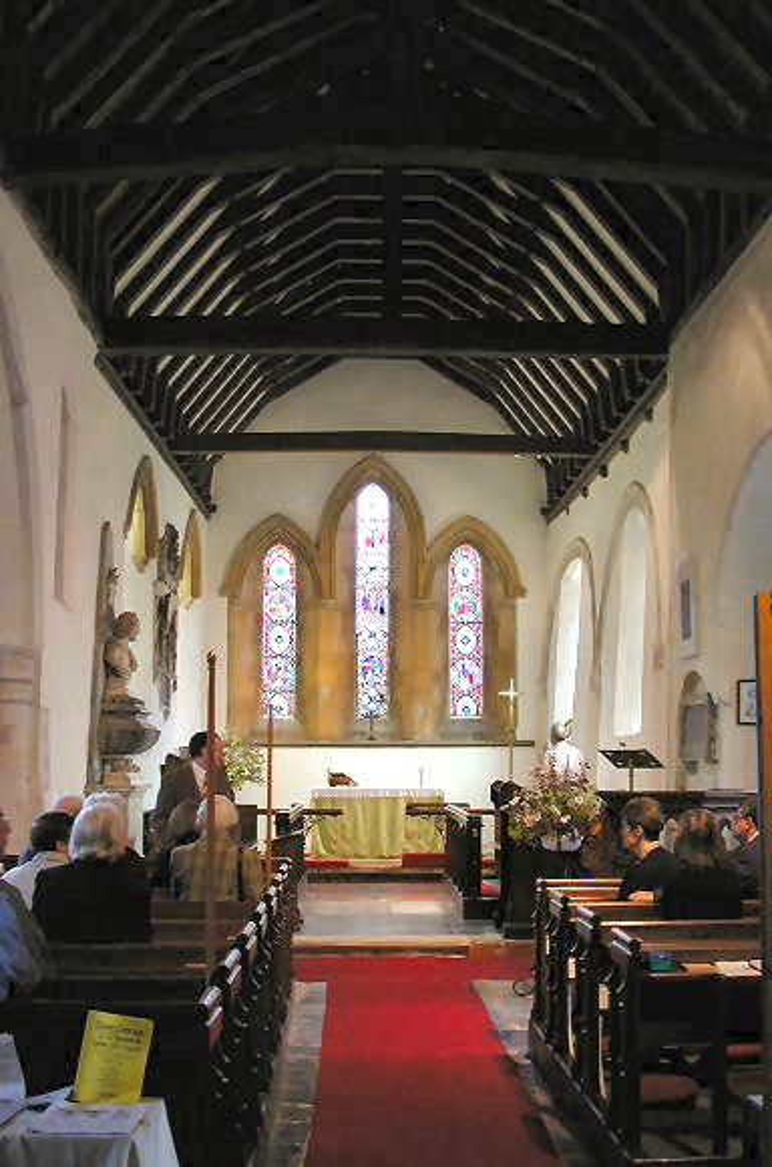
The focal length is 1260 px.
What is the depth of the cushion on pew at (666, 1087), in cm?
457.4
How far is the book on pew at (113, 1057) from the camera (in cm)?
251.0
